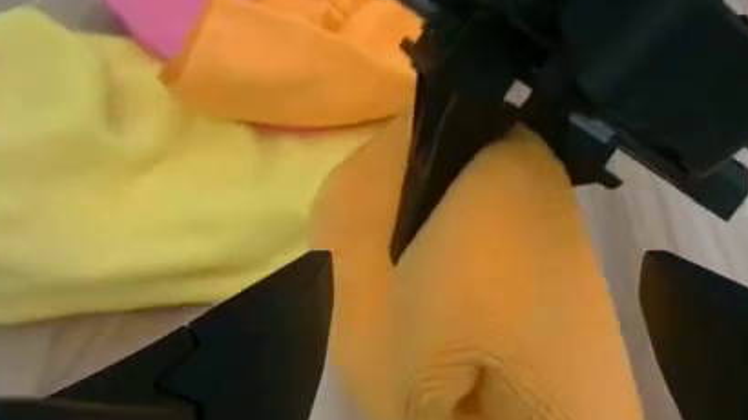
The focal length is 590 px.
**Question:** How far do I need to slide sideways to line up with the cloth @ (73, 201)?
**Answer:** I'd say 20 cm to the left.

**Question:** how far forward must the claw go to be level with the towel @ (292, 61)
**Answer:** It's 25 cm.

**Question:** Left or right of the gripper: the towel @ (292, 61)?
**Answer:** Left!

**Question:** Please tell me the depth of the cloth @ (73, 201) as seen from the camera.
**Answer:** It's 30 cm away.

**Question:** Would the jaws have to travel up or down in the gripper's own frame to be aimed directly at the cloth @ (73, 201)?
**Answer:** Go down.

